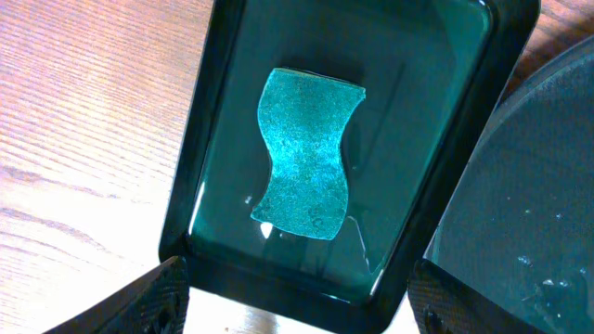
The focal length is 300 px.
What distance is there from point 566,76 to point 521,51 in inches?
2.12

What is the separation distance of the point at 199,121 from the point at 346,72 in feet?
0.373

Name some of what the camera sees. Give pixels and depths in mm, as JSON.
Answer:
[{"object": "teal sponge", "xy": [306, 155], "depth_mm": 217}]

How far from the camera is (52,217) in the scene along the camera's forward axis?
0.897ft

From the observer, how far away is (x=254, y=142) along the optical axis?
241mm

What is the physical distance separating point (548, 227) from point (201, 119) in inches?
11.19

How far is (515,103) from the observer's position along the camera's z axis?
0.218m

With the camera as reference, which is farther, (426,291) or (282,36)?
(282,36)

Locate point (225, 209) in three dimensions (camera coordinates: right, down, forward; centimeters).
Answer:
(-6.2, 3.6, 25.6)

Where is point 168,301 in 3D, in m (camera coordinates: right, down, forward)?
(-0.037, 0.038, 0.084)

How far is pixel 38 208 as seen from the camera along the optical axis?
272 millimetres

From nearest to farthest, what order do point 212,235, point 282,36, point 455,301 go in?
point 455,301 < point 282,36 < point 212,235

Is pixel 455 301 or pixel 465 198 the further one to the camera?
pixel 465 198

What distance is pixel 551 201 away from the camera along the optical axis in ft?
0.770

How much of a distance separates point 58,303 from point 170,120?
0.739 feet

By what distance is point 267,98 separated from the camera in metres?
0.210

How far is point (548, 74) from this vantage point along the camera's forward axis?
21.3cm

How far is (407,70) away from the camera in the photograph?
8.77 inches
